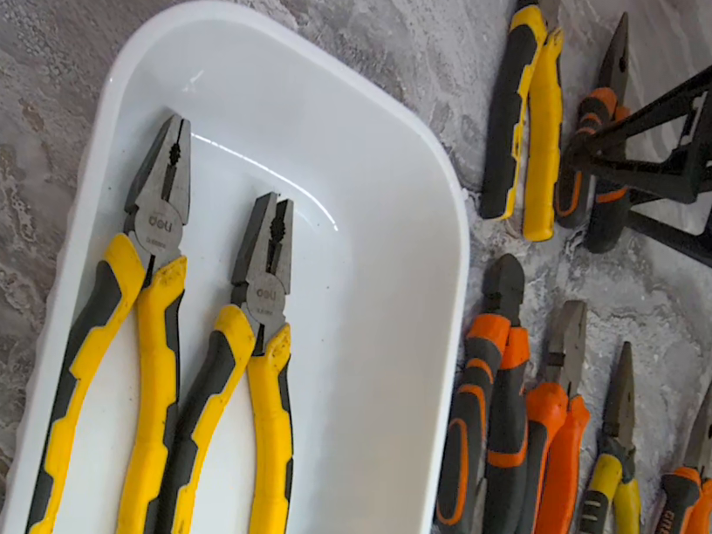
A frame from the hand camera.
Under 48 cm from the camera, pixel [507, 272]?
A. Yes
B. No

A

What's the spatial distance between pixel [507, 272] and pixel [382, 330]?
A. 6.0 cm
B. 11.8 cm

B

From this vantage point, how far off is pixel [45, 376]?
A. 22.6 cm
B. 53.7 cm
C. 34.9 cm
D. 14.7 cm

D

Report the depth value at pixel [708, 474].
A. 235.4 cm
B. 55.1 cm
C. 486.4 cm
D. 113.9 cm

B

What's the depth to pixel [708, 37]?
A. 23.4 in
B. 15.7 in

A

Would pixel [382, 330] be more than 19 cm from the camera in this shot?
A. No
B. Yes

B

